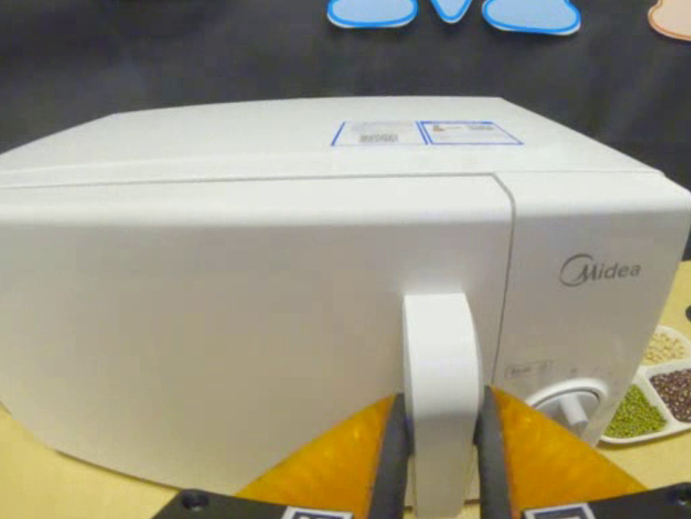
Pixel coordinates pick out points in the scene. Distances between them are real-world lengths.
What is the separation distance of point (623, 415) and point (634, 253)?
254mm

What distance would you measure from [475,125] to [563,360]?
0.488ft

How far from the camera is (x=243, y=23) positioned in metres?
0.47

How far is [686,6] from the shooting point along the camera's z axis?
37.9 centimetres

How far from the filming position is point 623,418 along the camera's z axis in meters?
0.28

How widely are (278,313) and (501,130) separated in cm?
15.1

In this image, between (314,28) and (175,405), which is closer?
(175,405)

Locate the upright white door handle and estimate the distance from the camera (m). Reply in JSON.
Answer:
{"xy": [440, 356], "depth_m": 0.128}

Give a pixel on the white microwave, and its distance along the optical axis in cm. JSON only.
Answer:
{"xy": [226, 302], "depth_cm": 15.3}

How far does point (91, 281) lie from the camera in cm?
15.5

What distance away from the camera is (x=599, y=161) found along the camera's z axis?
0.15 m

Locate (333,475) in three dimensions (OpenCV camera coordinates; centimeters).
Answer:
(-0.7, 6.8, 10.5)

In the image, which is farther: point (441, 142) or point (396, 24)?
point (396, 24)

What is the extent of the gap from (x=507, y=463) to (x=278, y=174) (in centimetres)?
13.1

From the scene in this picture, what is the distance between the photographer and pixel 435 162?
156mm

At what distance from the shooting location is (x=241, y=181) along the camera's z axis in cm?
15.0

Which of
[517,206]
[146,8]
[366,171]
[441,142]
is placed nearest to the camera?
[517,206]

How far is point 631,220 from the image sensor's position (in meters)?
0.12

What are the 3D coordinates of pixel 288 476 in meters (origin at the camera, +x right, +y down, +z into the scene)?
(-0.020, 0.070, 0.107)
